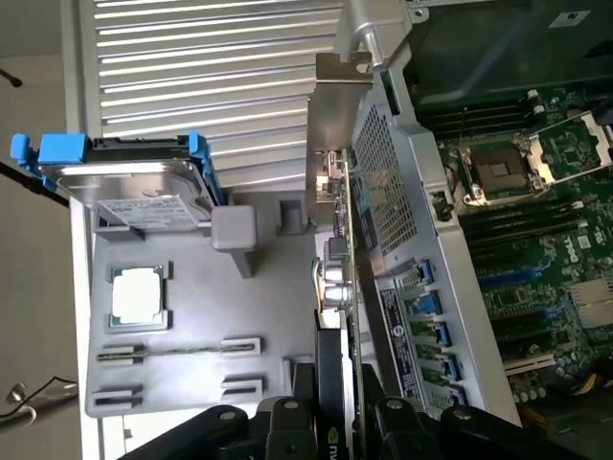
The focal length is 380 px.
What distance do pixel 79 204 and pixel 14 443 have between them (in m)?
1.130

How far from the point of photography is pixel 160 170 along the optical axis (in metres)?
0.245

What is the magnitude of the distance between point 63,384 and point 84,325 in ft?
0.848

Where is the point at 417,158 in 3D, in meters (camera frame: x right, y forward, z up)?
(0.070, 0.237, 0.048)

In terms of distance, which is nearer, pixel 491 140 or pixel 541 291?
pixel 541 291

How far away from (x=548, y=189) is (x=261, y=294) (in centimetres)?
33.0

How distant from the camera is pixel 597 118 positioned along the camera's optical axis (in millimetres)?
451

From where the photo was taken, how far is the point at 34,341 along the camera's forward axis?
3.686 ft

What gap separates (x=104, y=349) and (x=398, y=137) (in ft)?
1.023

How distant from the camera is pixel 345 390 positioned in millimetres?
116

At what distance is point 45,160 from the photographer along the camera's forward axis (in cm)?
23.0

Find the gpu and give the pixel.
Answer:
(331, 219)

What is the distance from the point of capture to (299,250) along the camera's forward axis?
38.9cm

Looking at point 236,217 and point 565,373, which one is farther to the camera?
point 565,373

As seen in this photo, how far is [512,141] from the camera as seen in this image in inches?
16.51

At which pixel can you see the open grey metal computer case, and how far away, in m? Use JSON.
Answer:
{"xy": [387, 181], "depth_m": 0.295}

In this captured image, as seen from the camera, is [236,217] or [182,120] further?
[182,120]

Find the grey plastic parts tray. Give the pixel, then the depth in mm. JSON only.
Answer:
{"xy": [182, 379], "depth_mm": 347}

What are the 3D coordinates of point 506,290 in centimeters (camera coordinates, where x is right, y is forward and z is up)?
(20.2, 37.7, -5.7)

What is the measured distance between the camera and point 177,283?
36.9 centimetres
